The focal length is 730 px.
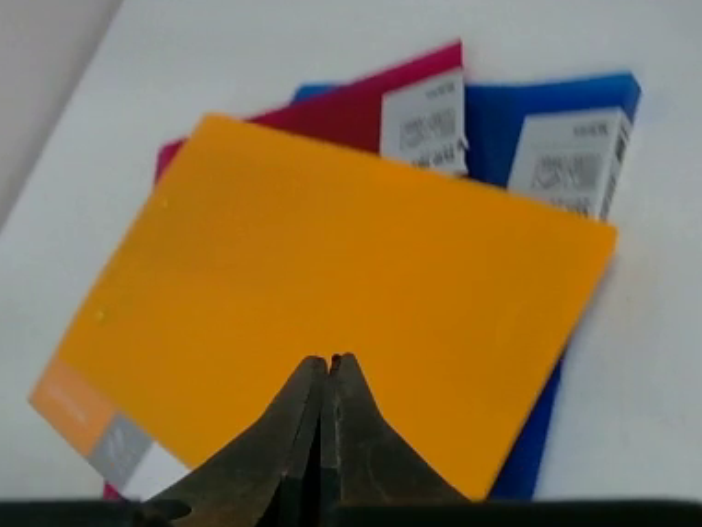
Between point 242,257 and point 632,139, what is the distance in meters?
0.225

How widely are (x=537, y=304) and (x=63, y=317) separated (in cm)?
38.0

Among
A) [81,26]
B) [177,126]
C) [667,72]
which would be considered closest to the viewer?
[667,72]

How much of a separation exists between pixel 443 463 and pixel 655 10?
0.268 metres

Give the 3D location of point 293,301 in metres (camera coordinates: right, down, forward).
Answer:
(-0.031, 0.021, 0.401)

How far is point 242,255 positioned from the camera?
43.4 cm

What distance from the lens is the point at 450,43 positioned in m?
0.431

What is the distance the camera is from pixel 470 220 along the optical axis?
37.1 centimetres

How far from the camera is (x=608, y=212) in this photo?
361 mm

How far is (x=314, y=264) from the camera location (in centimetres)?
40.5

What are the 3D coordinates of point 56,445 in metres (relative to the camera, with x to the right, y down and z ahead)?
(-0.206, 0.127, 0.506)

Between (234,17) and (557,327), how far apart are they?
1.316 feet

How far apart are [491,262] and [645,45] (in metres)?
0.151

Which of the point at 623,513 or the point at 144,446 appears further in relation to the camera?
the point at 144,446

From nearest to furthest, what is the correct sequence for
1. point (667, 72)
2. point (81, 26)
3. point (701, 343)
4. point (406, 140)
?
point (701, 343) < point (667, 72) < point (406, 140) < point (81, 26)

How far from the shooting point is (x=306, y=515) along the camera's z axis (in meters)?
0.075

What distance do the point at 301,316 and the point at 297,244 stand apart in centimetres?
4.5

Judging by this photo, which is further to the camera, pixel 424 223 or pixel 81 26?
pixel 81 26

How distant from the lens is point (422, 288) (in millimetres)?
366

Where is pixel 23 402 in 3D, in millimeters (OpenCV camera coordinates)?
(-245, 104, 542)

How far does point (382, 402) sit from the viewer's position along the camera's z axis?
0.349 meters

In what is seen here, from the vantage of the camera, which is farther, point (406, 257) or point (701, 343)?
point (406, 257)

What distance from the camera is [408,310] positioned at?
0.364 meters
